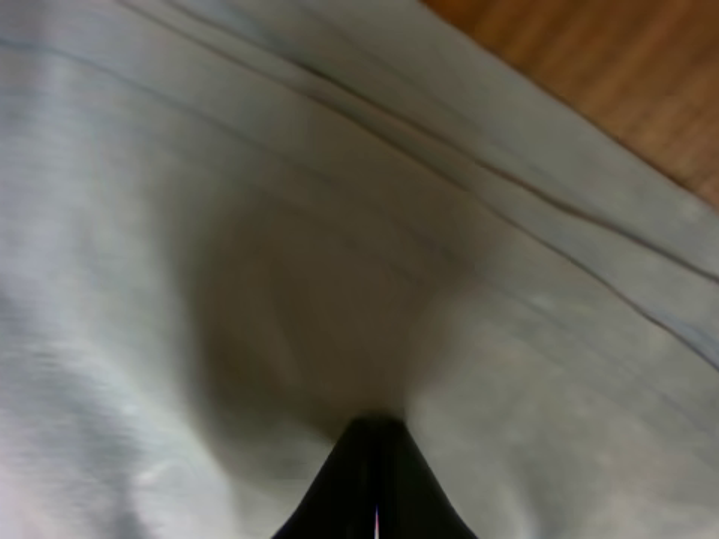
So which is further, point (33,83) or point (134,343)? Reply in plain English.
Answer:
The farther one is point (134,343).
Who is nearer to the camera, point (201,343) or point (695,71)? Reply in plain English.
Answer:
The nearer one is point (695,71).
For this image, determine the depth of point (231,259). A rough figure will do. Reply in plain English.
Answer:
It's roughly 3 in from the lens.
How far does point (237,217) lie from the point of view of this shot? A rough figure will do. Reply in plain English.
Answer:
3 in, roughly.
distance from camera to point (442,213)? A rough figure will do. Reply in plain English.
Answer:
Close to 3 in.
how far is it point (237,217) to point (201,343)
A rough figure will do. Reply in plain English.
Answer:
~1 in
